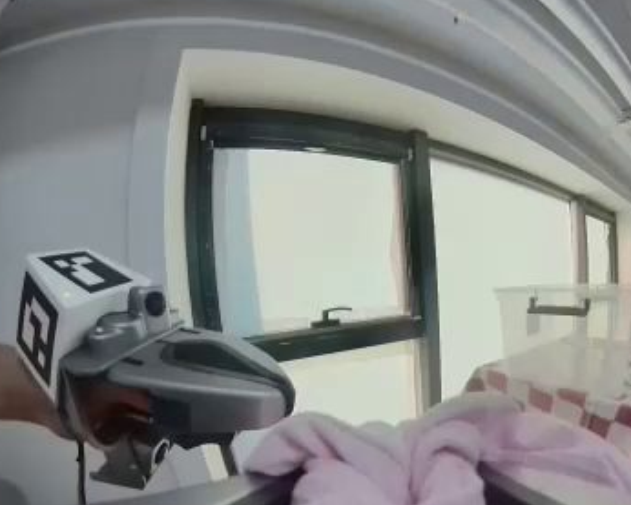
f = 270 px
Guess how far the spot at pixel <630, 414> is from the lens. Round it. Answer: 30 cm
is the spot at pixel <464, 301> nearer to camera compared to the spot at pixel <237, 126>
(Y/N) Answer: N
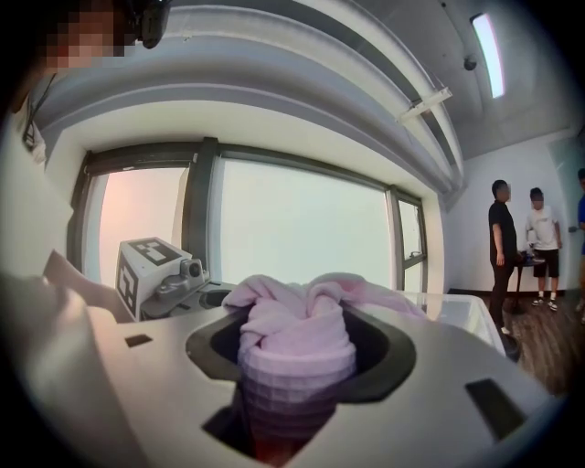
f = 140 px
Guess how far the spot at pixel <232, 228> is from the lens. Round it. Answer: 69 cm
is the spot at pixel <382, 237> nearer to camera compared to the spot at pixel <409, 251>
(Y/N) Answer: Y
